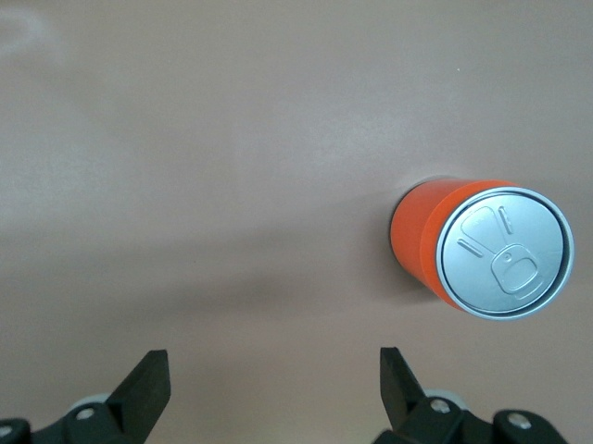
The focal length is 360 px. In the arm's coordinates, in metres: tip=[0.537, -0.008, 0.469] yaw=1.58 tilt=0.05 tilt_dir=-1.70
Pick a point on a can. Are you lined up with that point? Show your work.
Can: at (488, 244)
Spot straight below the gripper: (302, 227)
Offset right in the image ≈ 0.230 m
Offset up in the image ≈ 0.002 m
Image right, in the arm's axes = (cos(yaw), sin(yaw)) = (cos(1.58), sin(1.58)) = (-0.009, 1.000)
Image up, in the arm's axes = (-sin(yaw), cos(yaw)) = (-1.000, -0.009)
Move = offset right · image right + offset up · image up = 0.230 · (-0.009, 1.000) + 0.002 · (-1.000, -0.009) = (-0.004, 0.230) m
Target = tip + move = (0.537, -0.008) + (-0.004, 0.230) = (0.533, 0.222) m
Length of the move = √((-0.004)² + 0.230²) = 0.230 m
Lined up (within 0.02 m)? 0.230 ≥ 0.02, so no
